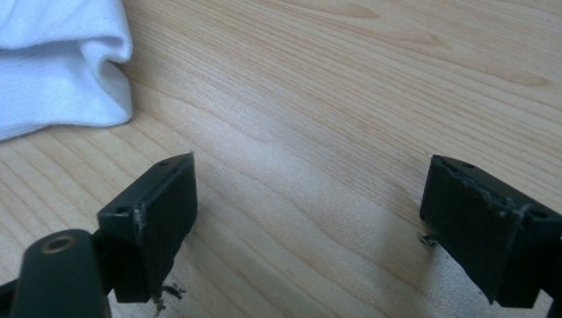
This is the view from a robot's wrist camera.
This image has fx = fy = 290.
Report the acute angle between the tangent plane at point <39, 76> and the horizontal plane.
approx. 3 deg

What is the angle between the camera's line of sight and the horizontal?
approx. 62 deg

